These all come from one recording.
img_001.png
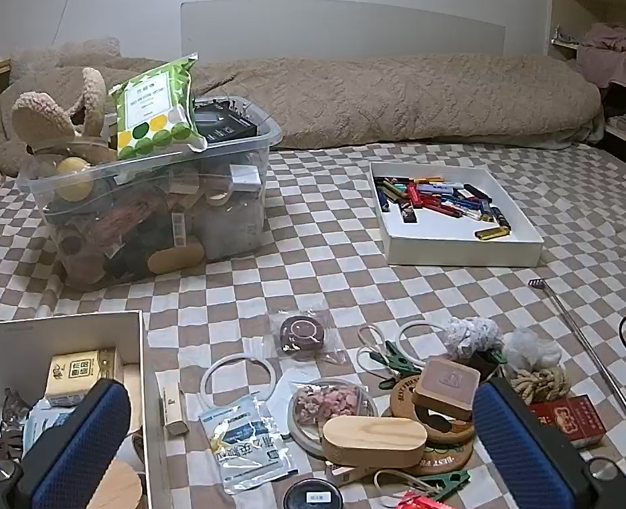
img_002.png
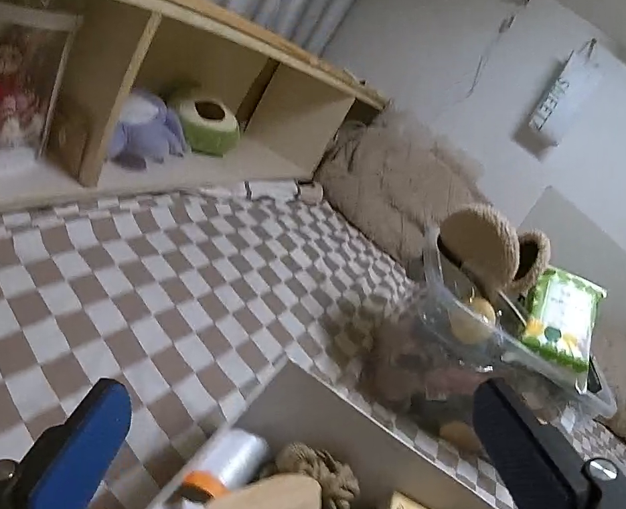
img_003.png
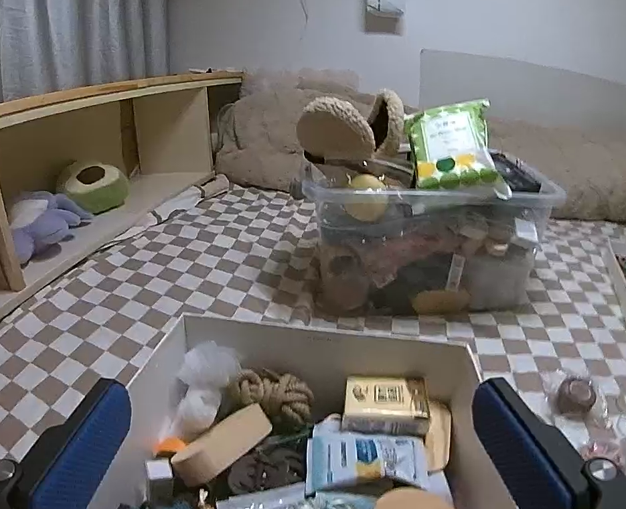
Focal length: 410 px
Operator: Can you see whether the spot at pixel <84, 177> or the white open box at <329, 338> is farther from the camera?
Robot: the spot at pixel <84, 177>
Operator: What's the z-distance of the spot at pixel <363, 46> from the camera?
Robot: 47.4 inches
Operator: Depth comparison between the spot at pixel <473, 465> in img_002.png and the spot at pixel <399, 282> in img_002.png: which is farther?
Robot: the spot at pixel <399, 282> in img_002.png
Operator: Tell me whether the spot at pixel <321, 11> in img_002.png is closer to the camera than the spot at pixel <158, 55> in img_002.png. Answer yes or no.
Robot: no
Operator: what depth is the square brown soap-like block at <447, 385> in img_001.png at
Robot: 15.3 inches
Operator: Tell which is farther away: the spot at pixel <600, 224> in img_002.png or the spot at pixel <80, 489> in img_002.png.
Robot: the spot at pixel <600, 224> in img_002.png
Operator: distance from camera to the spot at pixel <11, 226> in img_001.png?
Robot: 26.4 inches
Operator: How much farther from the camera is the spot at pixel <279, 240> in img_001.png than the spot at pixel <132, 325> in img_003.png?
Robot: 6.6 inches
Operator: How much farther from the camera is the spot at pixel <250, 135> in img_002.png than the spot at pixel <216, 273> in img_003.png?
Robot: 18.5 inches
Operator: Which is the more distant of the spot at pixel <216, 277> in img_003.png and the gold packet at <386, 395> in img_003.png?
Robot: the spot at pixel <216, 277> in img_003.png
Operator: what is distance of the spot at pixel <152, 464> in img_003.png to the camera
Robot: 10.4 inches
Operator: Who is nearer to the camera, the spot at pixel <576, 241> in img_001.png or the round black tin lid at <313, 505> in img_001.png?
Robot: the round black tin lid at <313, 505> in img_001.png
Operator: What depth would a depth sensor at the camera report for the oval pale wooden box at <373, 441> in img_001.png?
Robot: 12.6 inches
